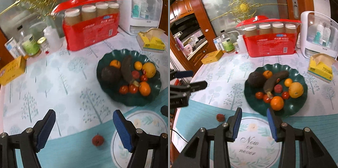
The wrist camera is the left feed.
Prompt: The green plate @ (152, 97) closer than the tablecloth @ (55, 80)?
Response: Yes

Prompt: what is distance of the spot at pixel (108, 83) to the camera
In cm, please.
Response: 28.4

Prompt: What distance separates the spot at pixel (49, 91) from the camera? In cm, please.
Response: 33.7

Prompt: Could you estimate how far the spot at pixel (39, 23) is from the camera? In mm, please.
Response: 332

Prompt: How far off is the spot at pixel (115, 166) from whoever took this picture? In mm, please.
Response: 182

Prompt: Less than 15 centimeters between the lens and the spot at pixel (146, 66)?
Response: No

